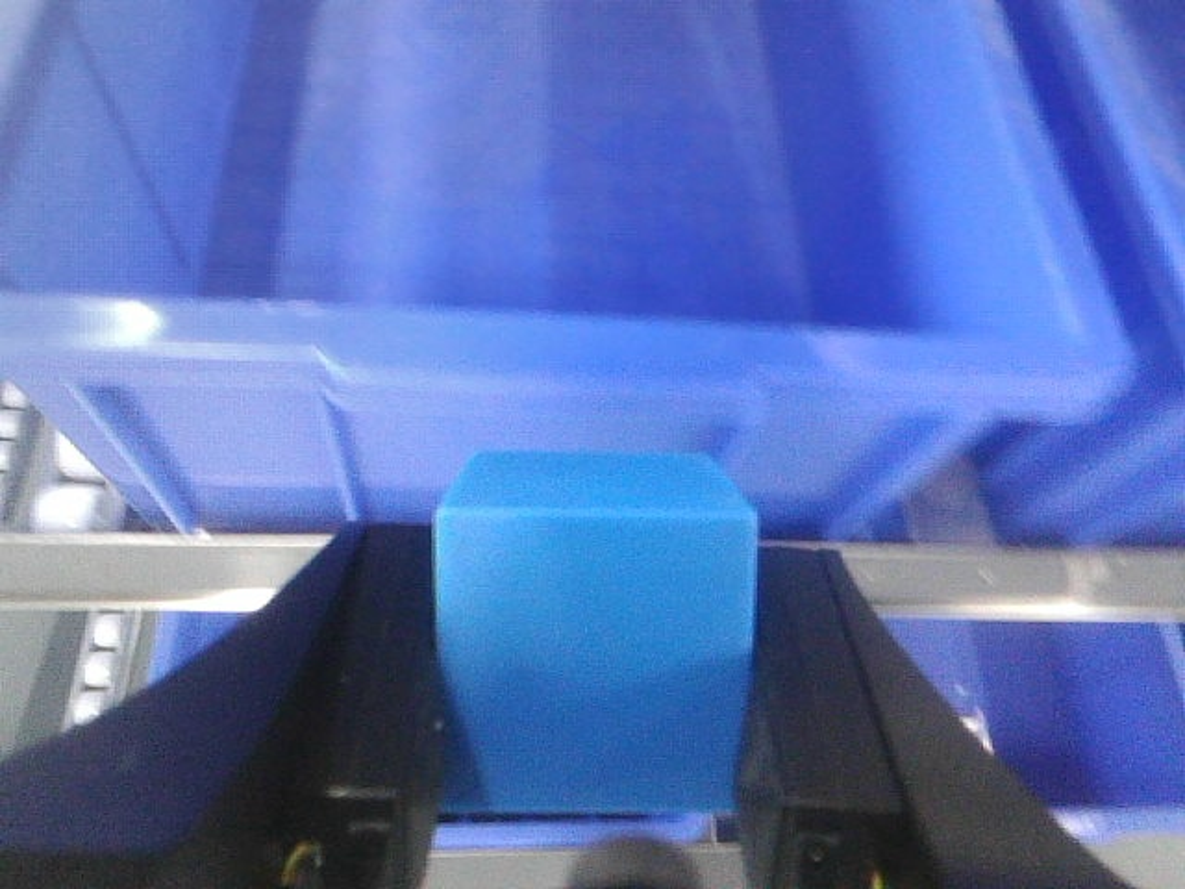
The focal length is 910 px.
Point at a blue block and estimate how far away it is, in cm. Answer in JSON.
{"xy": [595, 573], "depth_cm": 9.8}
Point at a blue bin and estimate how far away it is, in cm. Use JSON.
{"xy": [771, 239], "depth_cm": 49.6}
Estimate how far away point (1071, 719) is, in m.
0.887
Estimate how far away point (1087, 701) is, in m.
0.879
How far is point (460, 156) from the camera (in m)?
0.500
